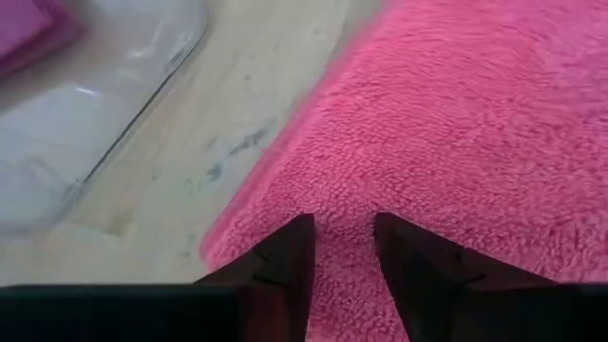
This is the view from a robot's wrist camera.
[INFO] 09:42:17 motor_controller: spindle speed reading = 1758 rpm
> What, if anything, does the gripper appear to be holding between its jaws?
The gripper does not appear to be holding anything, as its jaws are open above the pink fabric.
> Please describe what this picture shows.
The picture shows a gripper's open dark jaws over a fluffy pink fabric on a pale, marked surface, with a clear plastic item and something pink or purple at the upper left.
> Estimate depth: the spot @ (343, 236). Use mm. Leave out the unit.
108
> Pixel (104, 99) — depth? Use mm. Leave out the unit.
133
> Let me know whether pixel (513, 174) is farther from the camera than 200 millimeters.
No
> What depth would a depth sensor at the camera report for pixel (444, 247)? Use mm. Leave out the unit.
73
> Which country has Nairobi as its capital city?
Nairobi is the capital city of Kenya.
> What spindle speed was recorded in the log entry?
1758 rpm
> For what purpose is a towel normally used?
A towel is normally used for drying or wiping things.
